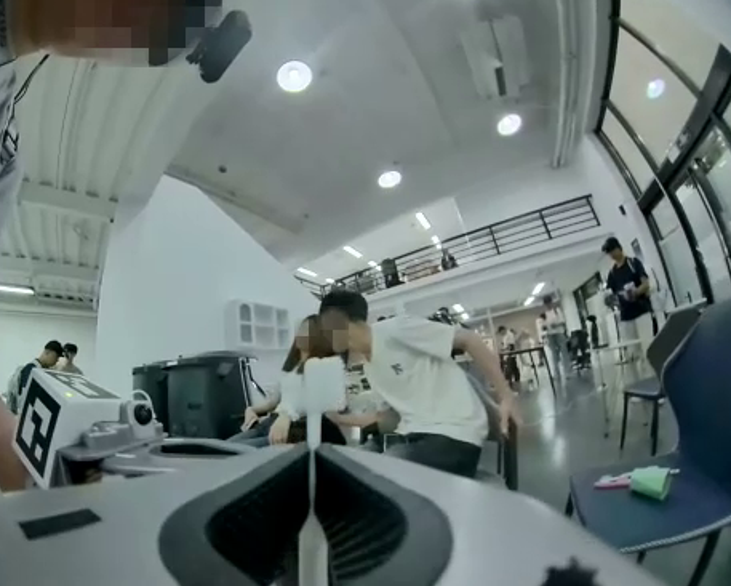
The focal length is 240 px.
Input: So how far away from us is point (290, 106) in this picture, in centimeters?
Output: Approximately 380.6 cm
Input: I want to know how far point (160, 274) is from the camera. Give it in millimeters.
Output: Approximately 2010 mm
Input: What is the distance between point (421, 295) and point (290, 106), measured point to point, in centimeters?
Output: Approximately 471.6 cm
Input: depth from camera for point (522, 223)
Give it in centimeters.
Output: Approximately 503.4 cm
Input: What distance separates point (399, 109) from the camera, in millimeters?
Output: Approximately 4281 mm
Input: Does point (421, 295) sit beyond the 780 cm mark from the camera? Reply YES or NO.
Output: NO
